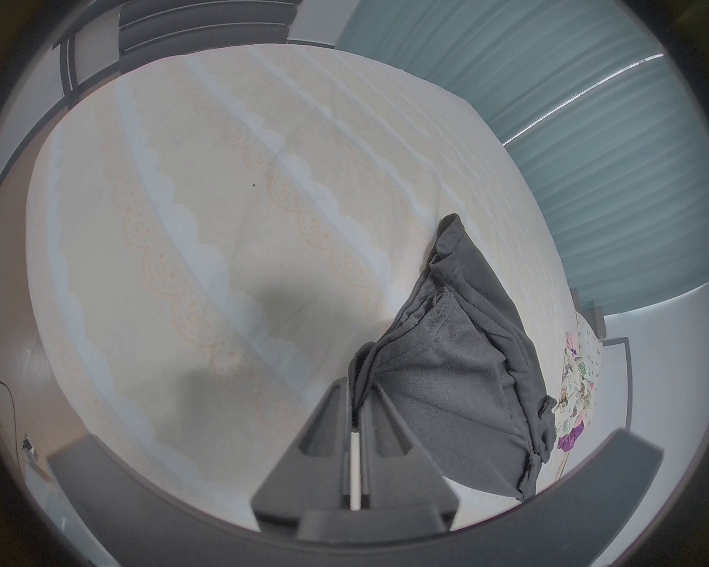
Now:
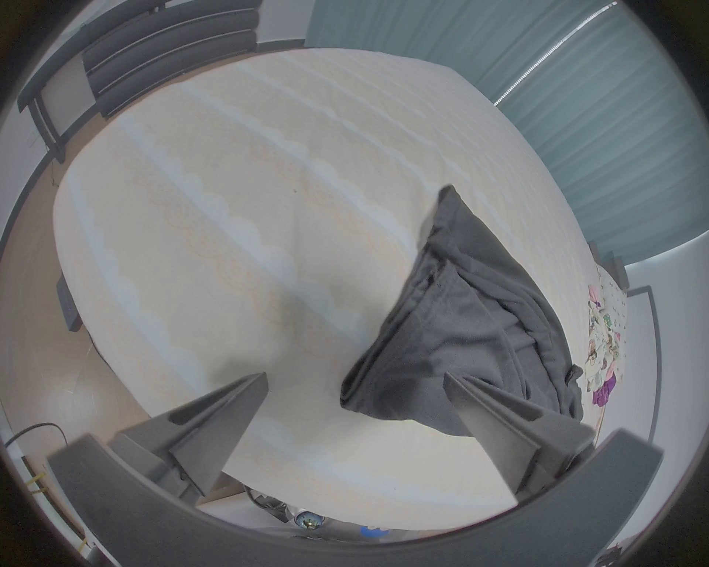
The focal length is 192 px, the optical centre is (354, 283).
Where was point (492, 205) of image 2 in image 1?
[483, 240]
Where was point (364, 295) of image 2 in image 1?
[309, 325]
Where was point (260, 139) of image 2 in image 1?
[237, 122]
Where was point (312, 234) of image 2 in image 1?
[259, 239]
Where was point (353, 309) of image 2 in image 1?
[291, 341]
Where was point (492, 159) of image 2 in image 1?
[490, 194]
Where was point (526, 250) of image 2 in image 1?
[511, 293]
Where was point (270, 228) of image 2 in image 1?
[212, 224]
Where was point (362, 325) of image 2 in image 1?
[299, 363]
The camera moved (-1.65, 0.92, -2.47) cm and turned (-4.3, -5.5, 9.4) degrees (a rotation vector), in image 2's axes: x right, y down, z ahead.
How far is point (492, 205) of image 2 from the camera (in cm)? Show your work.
Same point in image 1: (483, 240)
Lens distortion: too large to triangulate
Depth by eye ≈ 21.7 cm
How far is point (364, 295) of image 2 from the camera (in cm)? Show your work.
Same point in image 1: (309, 325)
Lens distortion: small
Without the rotation = (309, 325) rotated by (4.3, 5.5, -9.4) degrees = (335, 315)
Disparity in x = 335 − 364 = -29 px
Pixels from centre = 335 − 354 = -19 px
Depth = (focal length × move right − pixels from centre × move ahead) / disparity = (192 × (-1.65) − (-19) × (-2.47)) / (-29) = (-316.8 − 46.93) / (-29) = -363.73 / (-29) = 12.5 cm
